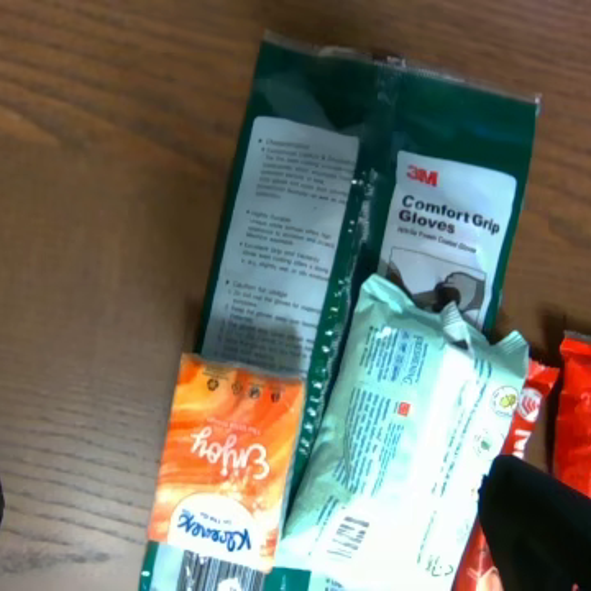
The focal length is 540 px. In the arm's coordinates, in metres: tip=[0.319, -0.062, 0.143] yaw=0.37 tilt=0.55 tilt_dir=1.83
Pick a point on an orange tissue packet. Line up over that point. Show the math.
Orange tissue packet: at (227, 457)
Going straight down, the gripper lands at: (213, 410)
Error right in the picture ≈ 0.005 m
Error up in the picture ≈ -0.018 m
Picture right, in the arm's axes = (cos(yaw), sin(yaw)) = (cos(0.37), sin(0.37)) = (0.932, 0.362)
Picture up, in the arm's axes = (-sin(yaw), cos(yaw)) = (-0.362, 0.932)
Move = error right × picture right + error up × picture up = 0.005 × (0.932, 0.362) + (-0.018) × (-0.362, 0.932) = (0.011, -0.015) m
Goal = tip + move = (0.319, -0.062) + (0.011, -0.015) = (0.330, -0.077) m
Length of the move = √(0.011² + (-0.015)²) = 0.019 m
Lined up before moving (within 0.02 m)? 0.019 < 0.02, so yes
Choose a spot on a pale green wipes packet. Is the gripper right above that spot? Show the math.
Pale green wipes packet: at (427, 384)
Going straight down, the gripper lands at: (213, 410)
Error right in the picture ≈ 0.084 m
Error up in the picture ≈ 0.009 m
Picture right, in the arm's axes = (cos(yaw), sin(yaw)) = (cos(0.37), sin(0.37)) = (0.932, 0.362)
Picture up, in the arm's axes = (-sin(yaw), cos(yaw)) = (-0.362, 0.932)
Move = error right × picture right + error up × picture up = 0.084 × (0.932, 0.362) + 0.009 × (-0.362, 0.932) = (0.075, 0.039) m
Goal = tip + move = (0.319, -0.062) + (0.075, 0.039) = (0.394, -0.023) m
Length of the move = √(0.075² + 0.039²) = 0.085 m
Lined up (within 0.02 m)? 0.085 ≥ 0.02, so no
